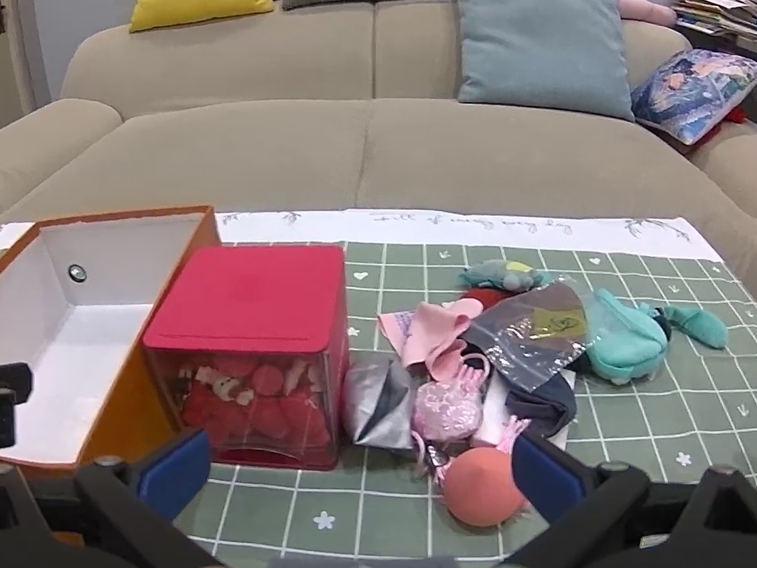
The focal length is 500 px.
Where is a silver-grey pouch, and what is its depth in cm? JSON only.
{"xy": [377, 401], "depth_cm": 35.0}
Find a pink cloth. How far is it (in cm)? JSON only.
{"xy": [436, 327], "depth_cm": 43.6}
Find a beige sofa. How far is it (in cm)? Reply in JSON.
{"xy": [370, 133], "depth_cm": 93.3}
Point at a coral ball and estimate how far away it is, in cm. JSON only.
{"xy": [479, 488], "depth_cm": 30.0}
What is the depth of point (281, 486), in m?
0.344
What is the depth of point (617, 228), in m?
0.631
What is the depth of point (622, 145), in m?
0.886
